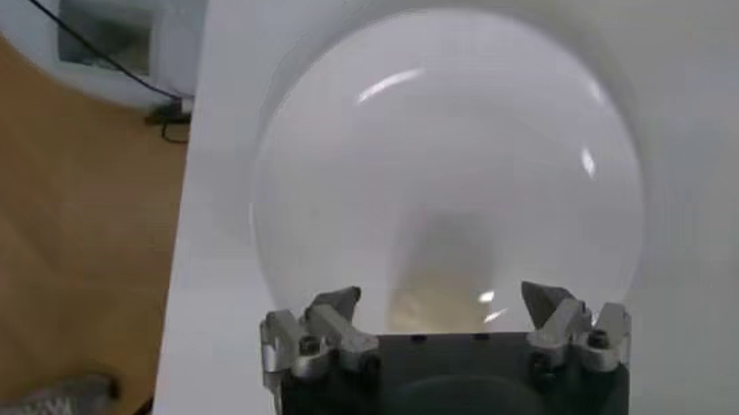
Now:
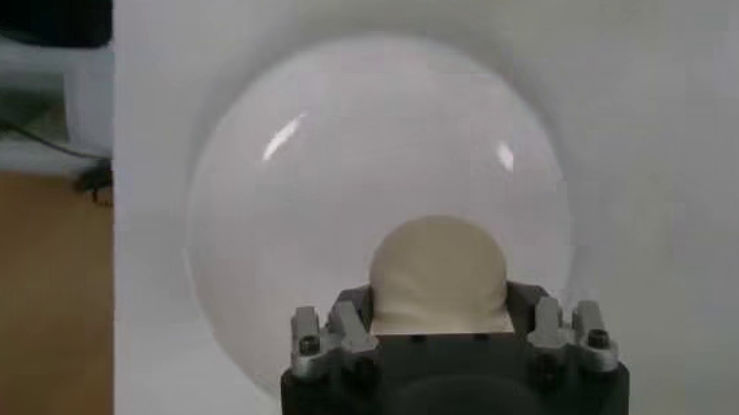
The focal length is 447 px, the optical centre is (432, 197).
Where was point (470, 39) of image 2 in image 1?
[567, 31]
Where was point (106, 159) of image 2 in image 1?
[181, 97]
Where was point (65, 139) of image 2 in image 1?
[145, 73]
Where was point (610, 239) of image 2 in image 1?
[676, 266]
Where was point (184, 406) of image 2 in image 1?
[221, 346]
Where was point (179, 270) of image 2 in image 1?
[238, 213]
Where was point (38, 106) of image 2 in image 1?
[126, 39]
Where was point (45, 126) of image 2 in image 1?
[128, 59]
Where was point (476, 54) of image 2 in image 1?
[570, 47]
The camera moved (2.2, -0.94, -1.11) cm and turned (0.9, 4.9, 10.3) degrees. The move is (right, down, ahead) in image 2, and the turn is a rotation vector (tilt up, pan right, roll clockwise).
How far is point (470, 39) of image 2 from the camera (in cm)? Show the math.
Match in image 1: (567, 31)
Lens distortion: small
With the camera's turn undone = (567, 31) rotated by (-0.9, -4.9, -10.3) degrees = (496, 24)
Parallax in x = 496 - 470 = 26 px
Pixels from centre = 496 - 432 = 64 px
Depth = (focal length * move right - pixels from centre * move ahead) / parallax = (447 * 2.2 - 64 * (-1.11)) / 26 = (983.4 - (-71.04)) / 26 = 1054.44 / 26 = 40.6 cm
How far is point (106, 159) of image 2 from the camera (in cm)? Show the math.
Match in image 1: (181, 97)
Lens distortion: small
With the camera's turn undone = (181, 97) rotated by (-0.9, -4.9, -10.3) degrees = (115, 151)
Parallax in x = 115 - 106 = 9 px, too small to triangulate
Depth by eye ~ 86.3 cm
